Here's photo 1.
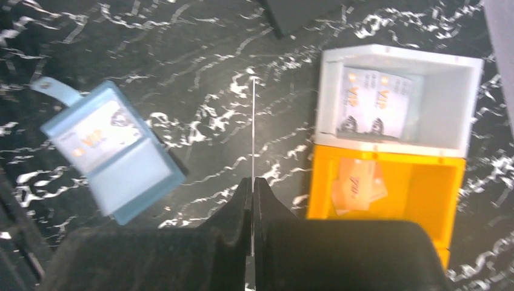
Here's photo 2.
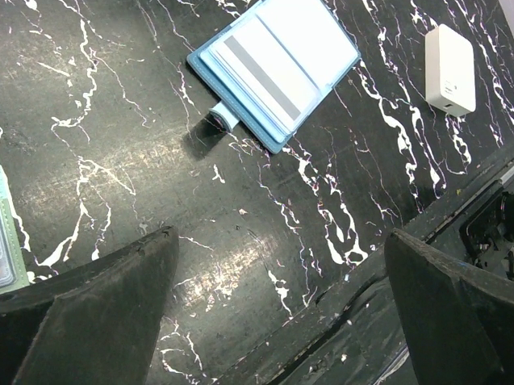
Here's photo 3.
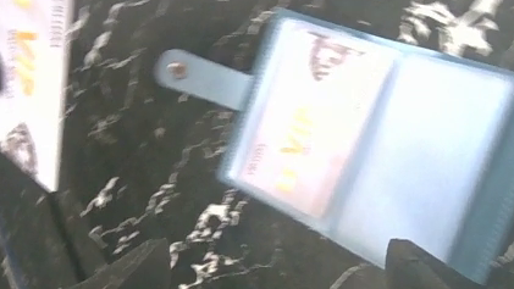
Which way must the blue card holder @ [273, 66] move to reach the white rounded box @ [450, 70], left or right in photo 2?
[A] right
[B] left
A
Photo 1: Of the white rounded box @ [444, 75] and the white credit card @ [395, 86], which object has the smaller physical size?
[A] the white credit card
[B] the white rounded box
A
